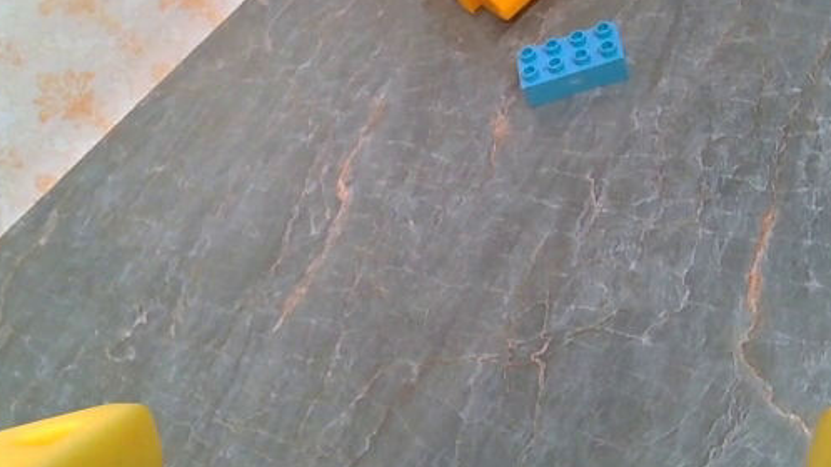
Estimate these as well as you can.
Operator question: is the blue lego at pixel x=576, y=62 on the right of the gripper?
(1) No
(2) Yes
(2) Yes
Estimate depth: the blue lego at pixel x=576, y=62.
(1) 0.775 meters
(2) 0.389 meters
(2) 0.389 meters
